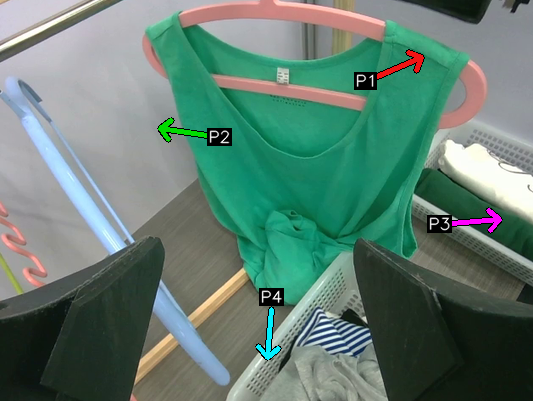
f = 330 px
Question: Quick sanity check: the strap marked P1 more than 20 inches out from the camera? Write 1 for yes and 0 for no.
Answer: 0

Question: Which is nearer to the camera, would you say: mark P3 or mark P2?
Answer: mark P3

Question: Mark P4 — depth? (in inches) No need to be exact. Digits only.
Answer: 20

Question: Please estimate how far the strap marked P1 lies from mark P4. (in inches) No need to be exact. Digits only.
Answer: 18

